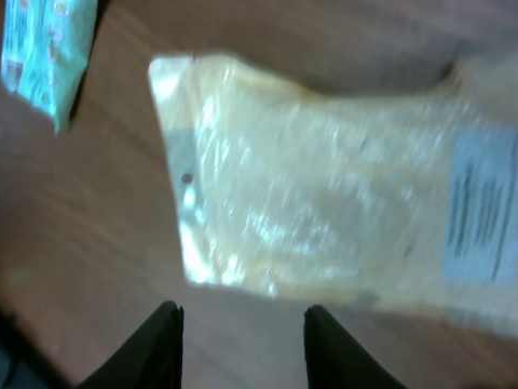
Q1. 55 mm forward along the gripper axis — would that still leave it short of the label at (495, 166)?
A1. Yes

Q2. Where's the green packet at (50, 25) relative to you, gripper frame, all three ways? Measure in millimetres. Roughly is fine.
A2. 148 mm left, 77 mm up and 207 mm forward to reach the green packet at (50, 25).

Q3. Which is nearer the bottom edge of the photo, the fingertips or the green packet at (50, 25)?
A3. The fingertips are nearer the bottom of the photo than the green packet at (50, 25).

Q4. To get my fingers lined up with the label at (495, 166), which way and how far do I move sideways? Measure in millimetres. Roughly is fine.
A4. For the label at (495, 166): 127 mm right.

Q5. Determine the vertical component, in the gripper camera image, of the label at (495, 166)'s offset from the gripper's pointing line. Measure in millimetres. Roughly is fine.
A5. You need 8 mm up.

